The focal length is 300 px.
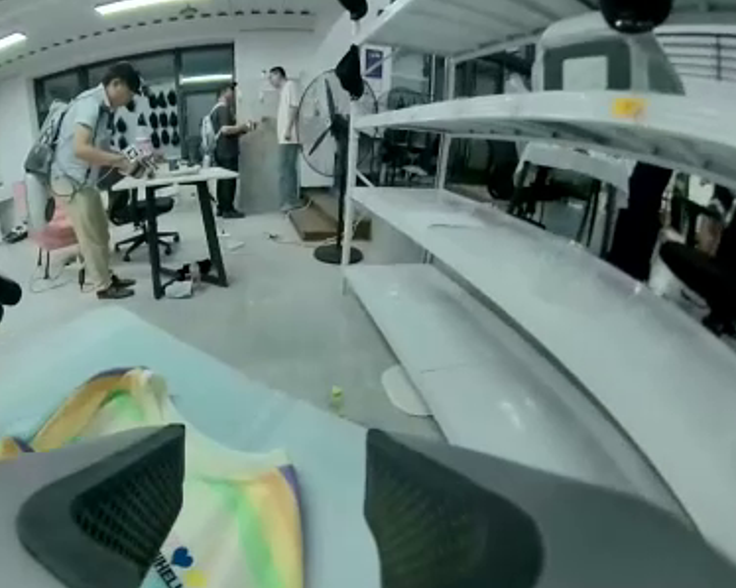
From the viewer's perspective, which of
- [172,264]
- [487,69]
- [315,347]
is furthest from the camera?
[487,69]

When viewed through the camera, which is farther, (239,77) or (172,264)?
(239,77)

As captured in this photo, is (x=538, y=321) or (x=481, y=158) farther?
(x=481, y=158)

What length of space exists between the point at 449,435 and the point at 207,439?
81.9cm

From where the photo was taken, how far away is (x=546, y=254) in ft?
3.04

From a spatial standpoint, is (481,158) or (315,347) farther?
(481,158)

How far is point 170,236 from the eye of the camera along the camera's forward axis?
7.909 ft

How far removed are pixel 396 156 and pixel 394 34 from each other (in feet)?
12.69

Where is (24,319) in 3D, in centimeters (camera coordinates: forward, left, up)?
(107.4, 214.6, -19.1)

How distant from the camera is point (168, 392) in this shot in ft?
0.85

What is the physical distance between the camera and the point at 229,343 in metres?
1.31

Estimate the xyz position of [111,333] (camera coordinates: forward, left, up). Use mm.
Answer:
(314, 356, -61)

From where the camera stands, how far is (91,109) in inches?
38.80

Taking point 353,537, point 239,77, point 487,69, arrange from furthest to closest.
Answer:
point 487,69 > point 239,77 > point 353,537

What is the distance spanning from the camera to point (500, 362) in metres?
1.18

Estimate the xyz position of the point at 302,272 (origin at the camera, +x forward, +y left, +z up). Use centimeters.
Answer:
(213.0, 47.3, 16.0)

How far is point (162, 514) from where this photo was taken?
63mm

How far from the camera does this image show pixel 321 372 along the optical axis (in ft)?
4.09

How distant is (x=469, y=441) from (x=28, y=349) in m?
1.04

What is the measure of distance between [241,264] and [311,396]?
1.44 m

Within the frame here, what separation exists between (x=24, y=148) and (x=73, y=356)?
5.74 m

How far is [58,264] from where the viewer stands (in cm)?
173.2

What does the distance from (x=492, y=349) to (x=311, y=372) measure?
763 millimetres
